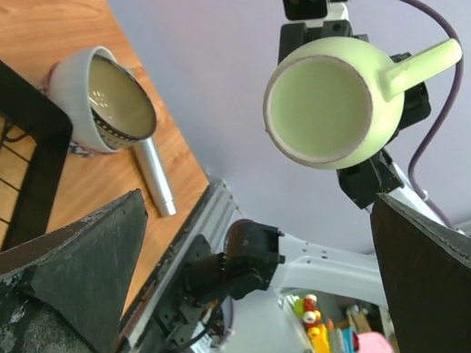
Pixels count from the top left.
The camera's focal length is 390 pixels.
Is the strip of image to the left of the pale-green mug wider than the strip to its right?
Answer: yes
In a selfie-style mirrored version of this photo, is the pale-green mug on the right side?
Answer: no
